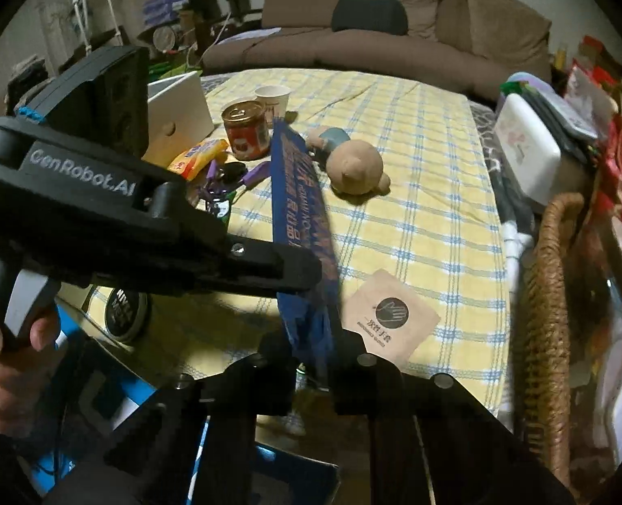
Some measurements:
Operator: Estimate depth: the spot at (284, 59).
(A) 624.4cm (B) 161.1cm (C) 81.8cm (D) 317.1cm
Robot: C
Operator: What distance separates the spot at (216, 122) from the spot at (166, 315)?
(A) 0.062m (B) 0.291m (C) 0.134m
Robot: B
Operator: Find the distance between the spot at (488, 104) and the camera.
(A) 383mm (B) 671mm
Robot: B
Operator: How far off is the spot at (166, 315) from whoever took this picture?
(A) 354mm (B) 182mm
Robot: B
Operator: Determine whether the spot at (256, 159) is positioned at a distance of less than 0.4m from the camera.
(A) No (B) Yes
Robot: B
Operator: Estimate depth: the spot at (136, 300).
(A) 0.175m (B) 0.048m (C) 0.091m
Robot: A
